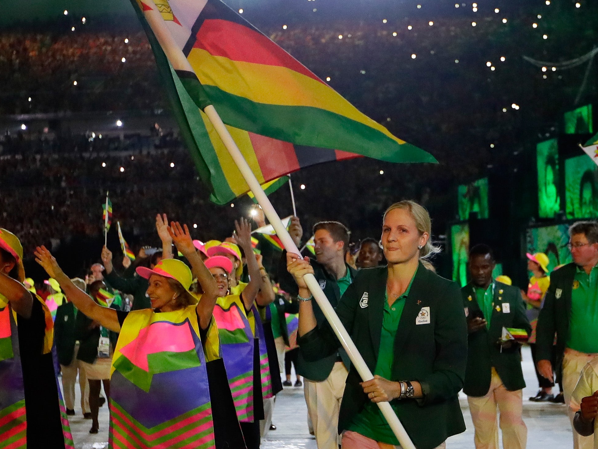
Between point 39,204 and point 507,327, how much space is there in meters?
30.0

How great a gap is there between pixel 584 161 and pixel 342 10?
51.5 feet

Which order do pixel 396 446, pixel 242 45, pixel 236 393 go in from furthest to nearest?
1. pixel 236 393
2. pixel 242 45
3. pixel 396 446

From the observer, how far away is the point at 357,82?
38.0 metres

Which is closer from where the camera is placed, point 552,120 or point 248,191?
point 248,191

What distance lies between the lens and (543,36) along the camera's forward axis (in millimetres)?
36003

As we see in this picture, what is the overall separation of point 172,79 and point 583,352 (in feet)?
11.9

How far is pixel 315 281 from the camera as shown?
3.96m

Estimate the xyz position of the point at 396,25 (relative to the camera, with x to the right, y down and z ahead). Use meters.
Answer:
(3.23, -6.54, 38.88)

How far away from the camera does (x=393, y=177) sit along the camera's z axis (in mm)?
34619

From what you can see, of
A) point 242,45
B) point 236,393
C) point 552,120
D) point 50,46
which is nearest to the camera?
point 242,45

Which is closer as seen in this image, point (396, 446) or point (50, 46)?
point (396, 446)

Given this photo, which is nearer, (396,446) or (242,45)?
(396,446)

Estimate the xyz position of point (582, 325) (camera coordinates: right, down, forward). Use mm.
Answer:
(1792, 637, 7297)

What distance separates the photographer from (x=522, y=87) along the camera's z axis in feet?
118

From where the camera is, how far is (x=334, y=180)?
34527mm

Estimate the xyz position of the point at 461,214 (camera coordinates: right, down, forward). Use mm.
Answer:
(4704, -289, 33729)

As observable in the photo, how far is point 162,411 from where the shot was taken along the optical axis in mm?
5537

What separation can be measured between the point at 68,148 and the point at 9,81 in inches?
177

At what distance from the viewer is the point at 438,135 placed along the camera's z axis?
3548 centimetres

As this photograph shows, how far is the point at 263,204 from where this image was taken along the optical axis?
4115 millimetres

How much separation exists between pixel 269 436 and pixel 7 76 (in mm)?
32435

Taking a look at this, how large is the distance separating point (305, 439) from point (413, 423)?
7331 millimetres
